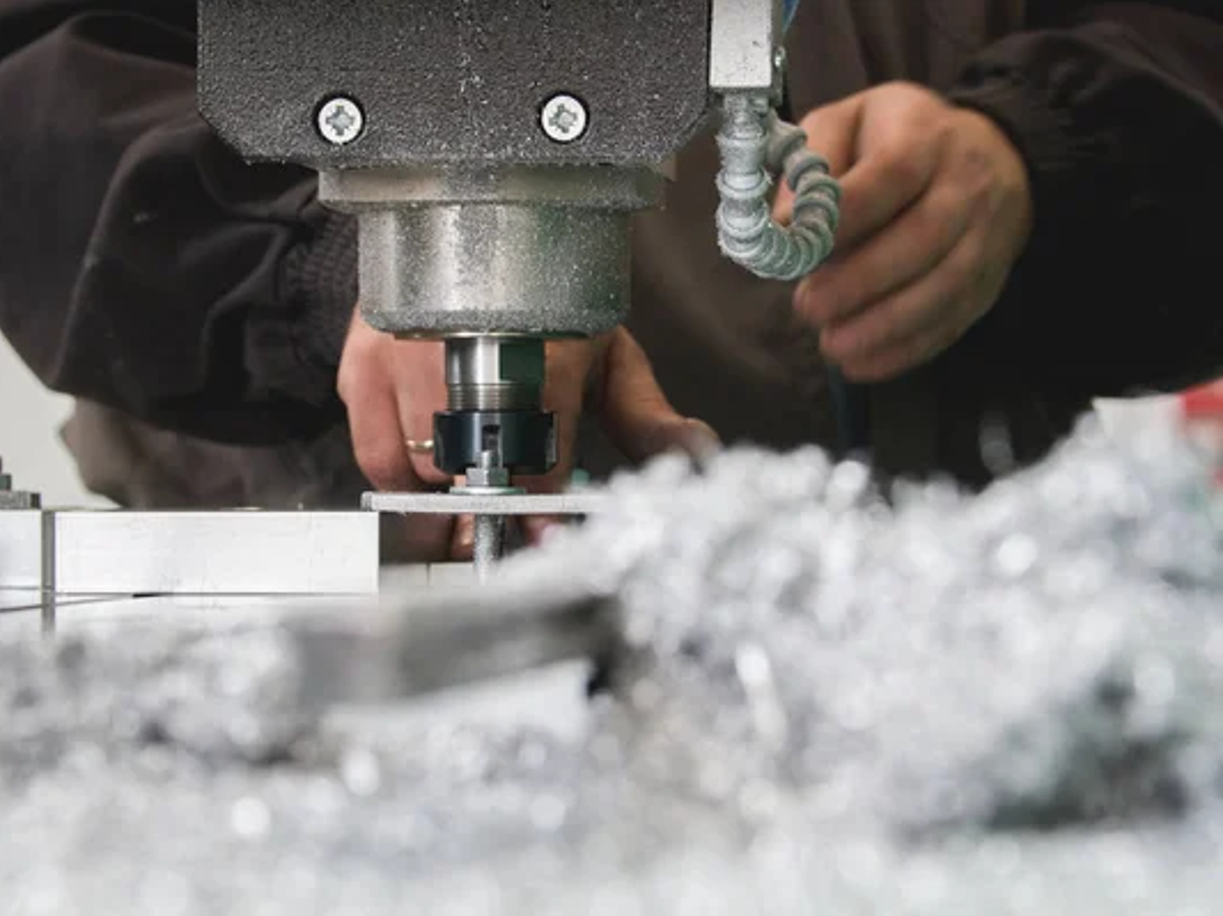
Ranking the surface at [721, 575] and the metal workpiece at [212, 552] by depth, the farther comes out as the metal workpiece at [212, 552].
The surface at [1116, 524] lies at roughly 19.6 in from the camera.
From where the picture was taken, the surface at [652, 767] is about 19.7 in away.
Relative to the camera, the surface at [170, 779] sits at a depth of 19.8 in.
In the real scene, the metal workpiece at [212, 552] and the surface at [652, 767] are separated by 8.2 in, point to point.
The vector from the surface at [721, 575] to the surface at [170, 779] has a length of 4.8 in.
